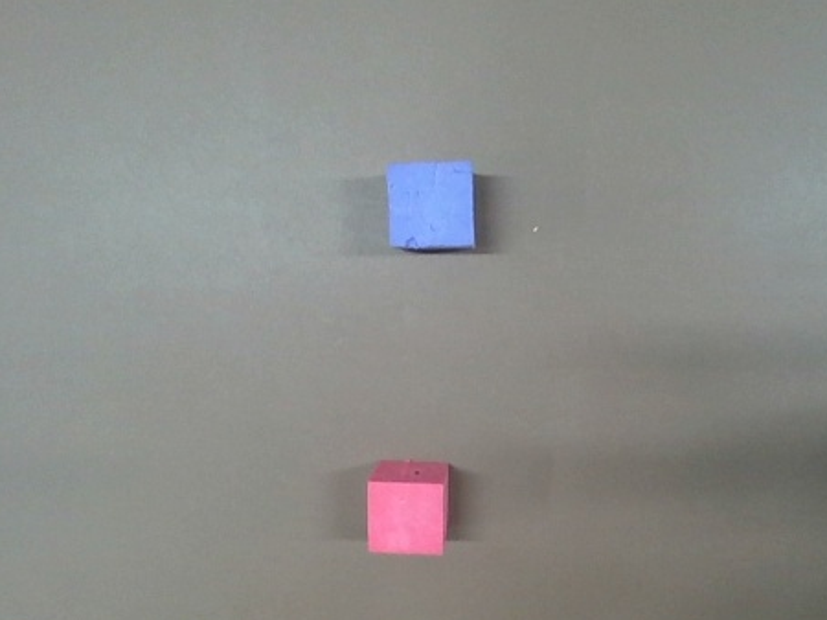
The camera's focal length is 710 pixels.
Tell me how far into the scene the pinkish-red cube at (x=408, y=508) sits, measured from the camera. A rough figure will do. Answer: Roughly 56 cm
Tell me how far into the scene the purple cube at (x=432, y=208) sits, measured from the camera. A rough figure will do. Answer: Roughly 52 cm
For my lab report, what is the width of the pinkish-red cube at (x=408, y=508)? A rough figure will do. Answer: Roughly 6 cm
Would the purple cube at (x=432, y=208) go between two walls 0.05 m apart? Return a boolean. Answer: False
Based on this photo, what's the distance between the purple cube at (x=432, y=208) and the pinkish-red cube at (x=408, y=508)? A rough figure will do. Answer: Roughly 23 cm
